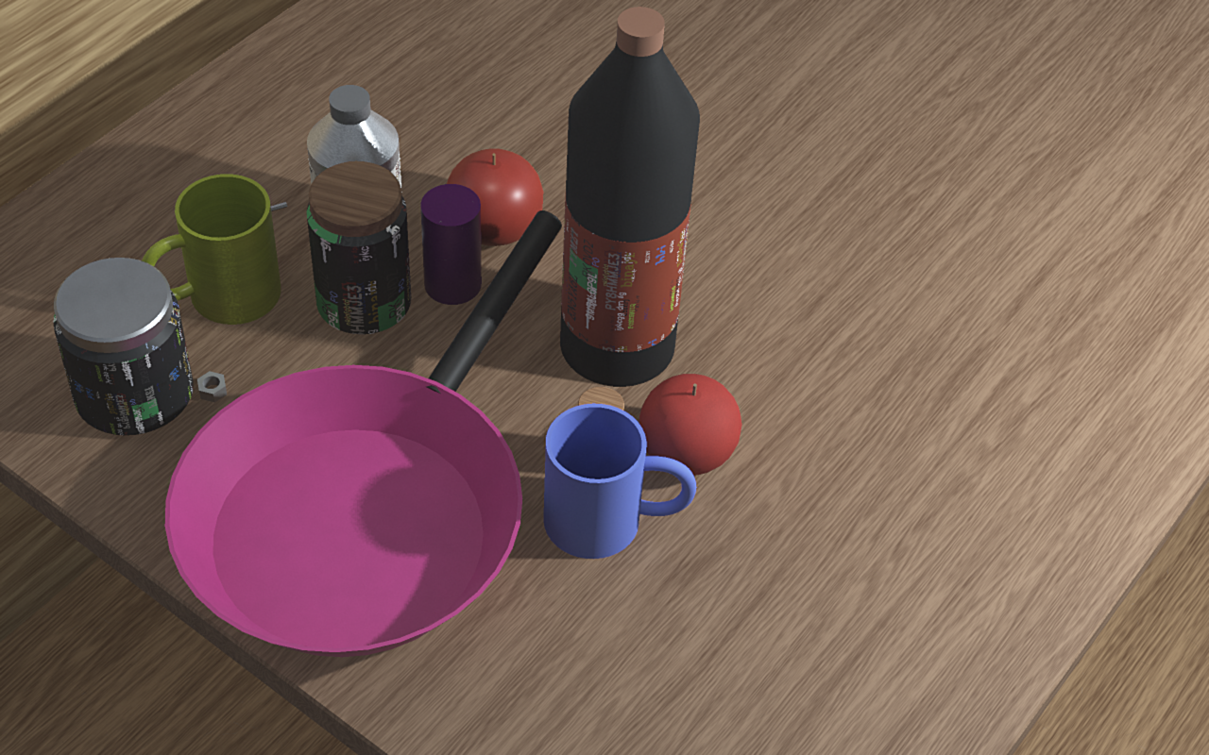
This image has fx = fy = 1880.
Distance, the jar @ (x=123, y=346) to the nut @ (x=209, y=381)? Roughly is fine. Answer: ~0.1 metres
Could you estimate how far the jar @ (x=123, y=346) is from the camera? Roughly is fine. Answer: ~1.3 metres
what is distance of the mug @ (x=605, y=503) to the camera
Roughly is fine. Answer: ~1.3 metres
what depth is the cylinder @ (x=451, y=243) at
Roughly is fine. Answer: ~1.4 metres
What's the distance to the nut @ (x=209, y=381) from the camera position? Roughly is fine. Answer: ~1.4 metres
